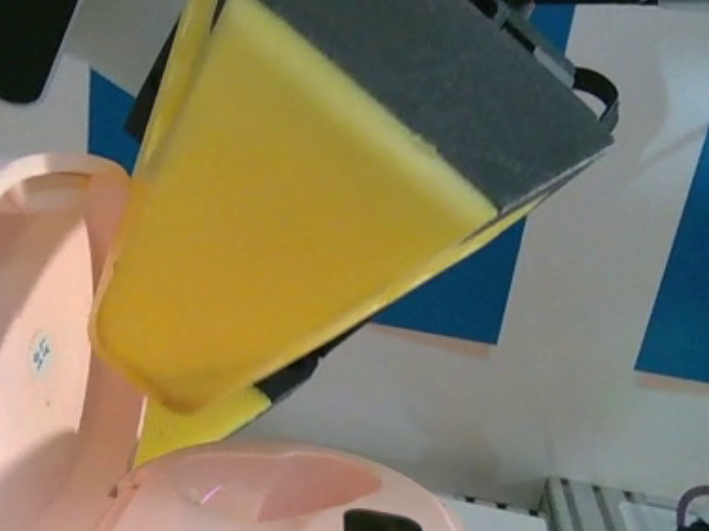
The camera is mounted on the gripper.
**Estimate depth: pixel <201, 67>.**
In camera coordinates, pixel <201, 67> has a depth of 2.7 inches.

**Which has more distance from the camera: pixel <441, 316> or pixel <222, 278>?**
Comparing pixel <441, 316> and pixel <222, 278>, the more distant object is pixel <441, 316>.

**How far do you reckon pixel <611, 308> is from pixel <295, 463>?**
As the crow flies, pixel <611, 308> to pixel <295, 463> is 25.7 inches.

